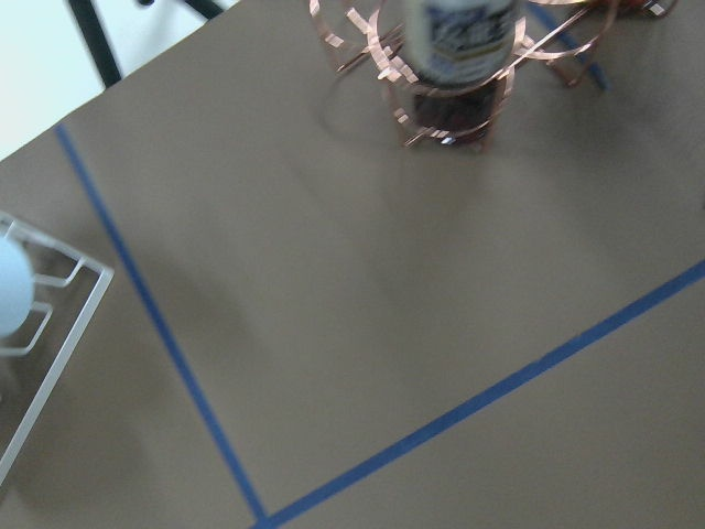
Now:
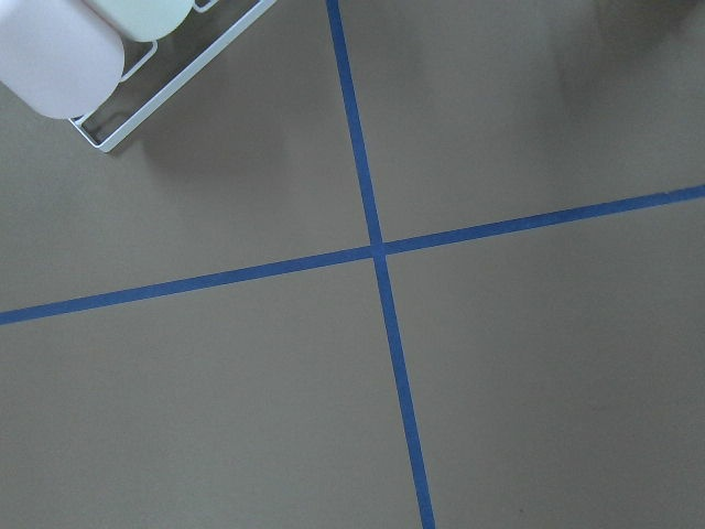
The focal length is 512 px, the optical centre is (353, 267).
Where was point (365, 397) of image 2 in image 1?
out of view
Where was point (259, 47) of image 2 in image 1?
[93, 357]
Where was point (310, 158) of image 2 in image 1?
[169, 451]
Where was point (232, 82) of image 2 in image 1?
[79, 399]
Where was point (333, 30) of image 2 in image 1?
[154, 315]
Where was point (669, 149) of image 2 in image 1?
[520, 312]
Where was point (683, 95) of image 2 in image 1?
[513, 250]
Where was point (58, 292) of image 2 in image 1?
out of view
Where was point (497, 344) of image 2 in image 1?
out of view
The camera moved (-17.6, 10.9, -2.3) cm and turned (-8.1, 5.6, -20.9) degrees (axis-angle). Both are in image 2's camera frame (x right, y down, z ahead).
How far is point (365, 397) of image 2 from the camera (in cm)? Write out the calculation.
Same point in image 1: out of view, so can't triangulate
Estimated depth: about 40.1 cm
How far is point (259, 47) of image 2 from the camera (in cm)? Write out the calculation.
Same point in image 1: (93, 357)
Lens distortion: small
With the camera's turn undone = (93, 357) rotated by (8.1, -5.6, 20.9) degrees = (25, 175)
Parallax in x = 25 - 259 = -234 px
Pixels from centre = 25 - 353 = -328 px
Depth = (focal length * move right - pixels from centre * move ahead) / parallax = (512 * (-17.6) - (-328) * (-2.3)) / (-234) = (-9011.2 - 754.4) / (-234) = -9765.6 / (-234) = 41.7 cm
